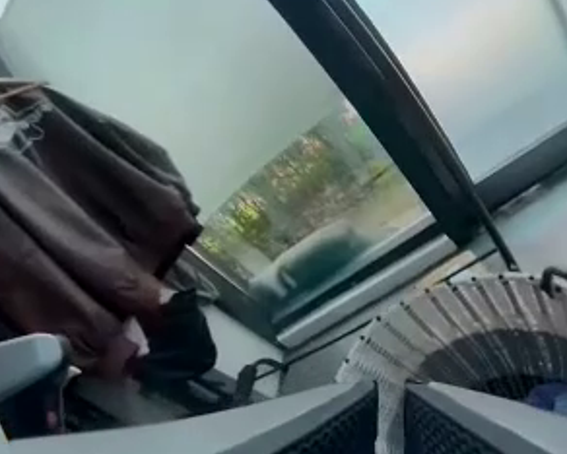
the surface at <369, 64> depth ... 68.6 cm
the surface at <424, 35> camera range ... 65.4 cm
shallower of the surface at <525, 45> and the surface at <509, 293> ... The surface at <509, 293>
measured depth of the surface at <327, 8> ... 64.0 cm
depth to the surface at <127, 326> ... 57.2 cm
measured depth of the surface at <375, 90> ... 71.2 cm
Euclidean distance the surface at <525, 45> to the surface at <327, 8> ... 59.7 cm
